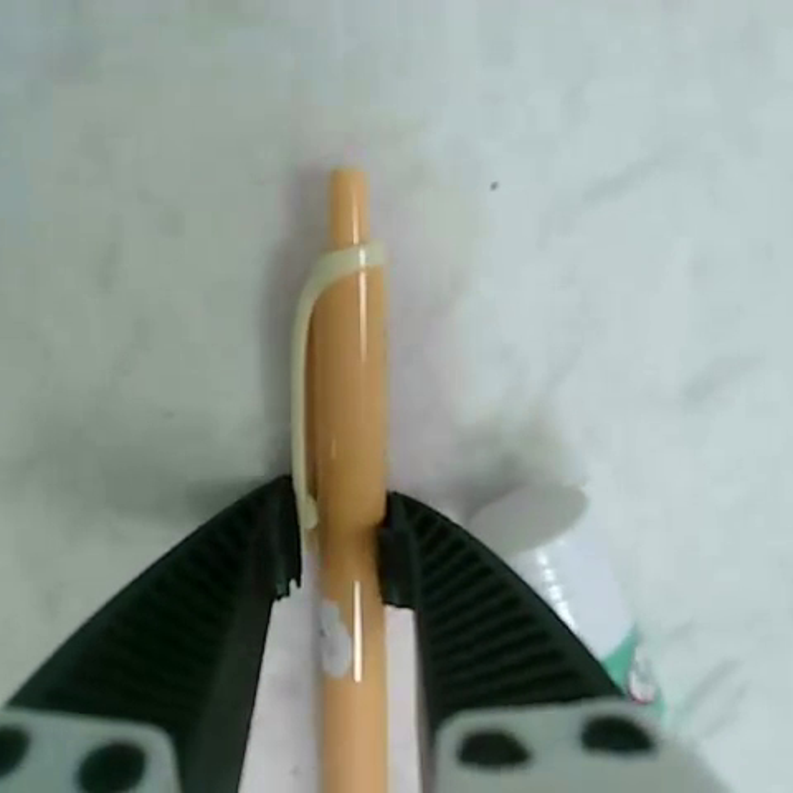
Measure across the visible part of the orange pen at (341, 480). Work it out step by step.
Physical size ≈ 1.5 cm
Endpoints: (294, 480), (387, 480)
Apparent size = 387 - 294 = 93 px
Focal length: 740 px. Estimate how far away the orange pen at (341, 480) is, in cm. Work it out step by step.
Depth = focal length * physical size / apparent size = 740 * 1.5 / 93 = 11.9 cm
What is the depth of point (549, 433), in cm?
13.0
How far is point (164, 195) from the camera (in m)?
0.114
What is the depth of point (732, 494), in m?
0.137
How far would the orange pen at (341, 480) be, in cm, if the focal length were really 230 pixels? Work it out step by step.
Depth = focal length * physical size / apparent size = 230 * 1.5 / 93 = 3.7 cm
